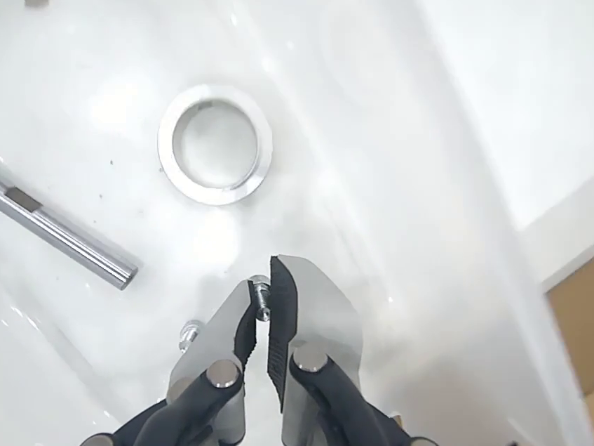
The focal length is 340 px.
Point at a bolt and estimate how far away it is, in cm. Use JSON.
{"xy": [259, 282], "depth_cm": 12.6}
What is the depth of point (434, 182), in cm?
17.4
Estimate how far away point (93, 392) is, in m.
0.196
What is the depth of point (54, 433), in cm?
20.0
